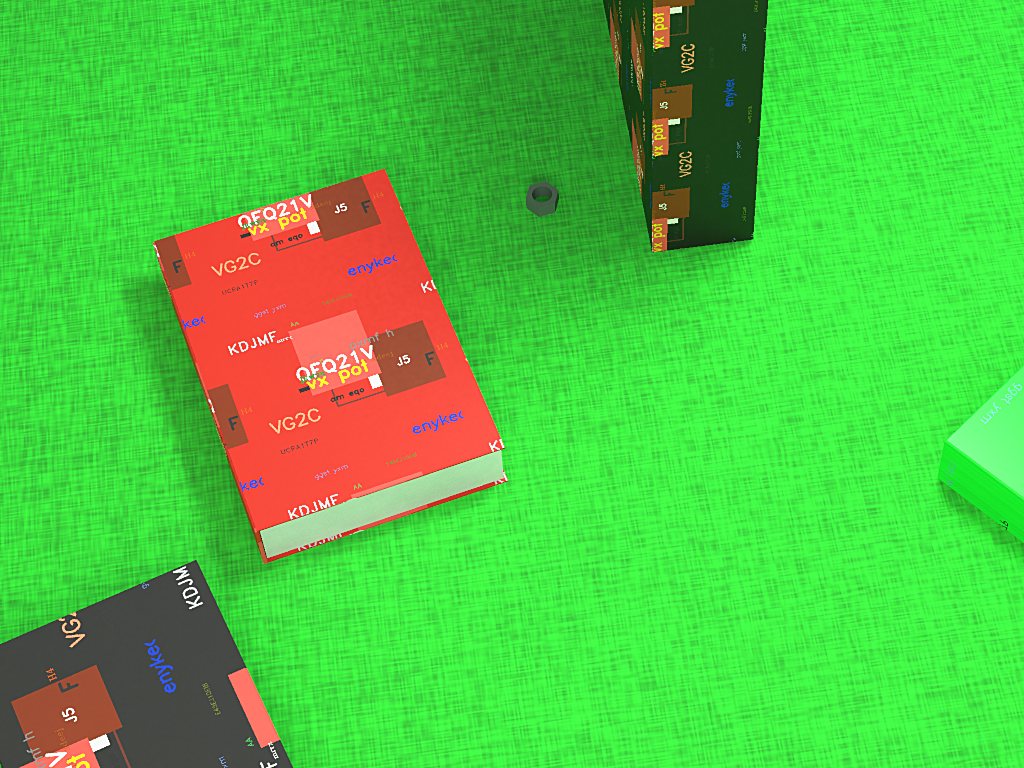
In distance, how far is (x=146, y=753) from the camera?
3.567ft

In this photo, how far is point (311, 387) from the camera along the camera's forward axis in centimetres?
119.4

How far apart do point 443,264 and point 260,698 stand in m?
0.28

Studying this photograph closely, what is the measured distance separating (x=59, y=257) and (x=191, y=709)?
0.996ft

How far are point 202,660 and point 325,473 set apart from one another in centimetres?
11.4

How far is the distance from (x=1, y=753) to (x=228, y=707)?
10.5 centimetres

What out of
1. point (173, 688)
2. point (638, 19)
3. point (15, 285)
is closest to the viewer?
point (173, 688)

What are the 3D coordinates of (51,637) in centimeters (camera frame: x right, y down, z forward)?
(-21.7, 11.9, 112.2)

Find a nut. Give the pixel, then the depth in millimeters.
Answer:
[542, 191], 1290 millimeters

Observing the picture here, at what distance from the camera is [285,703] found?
1.14 m

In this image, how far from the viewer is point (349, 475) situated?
1.16 meters

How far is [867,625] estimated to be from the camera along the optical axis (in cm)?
114.3

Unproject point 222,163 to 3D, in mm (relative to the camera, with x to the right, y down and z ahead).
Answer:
(-160, -122, 1316)

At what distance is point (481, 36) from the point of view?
1.36 m

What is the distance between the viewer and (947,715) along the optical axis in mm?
1115

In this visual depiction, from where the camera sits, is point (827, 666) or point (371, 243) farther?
point (371, 243)

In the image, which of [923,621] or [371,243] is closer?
[923,621]

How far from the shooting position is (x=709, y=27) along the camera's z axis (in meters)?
1.12
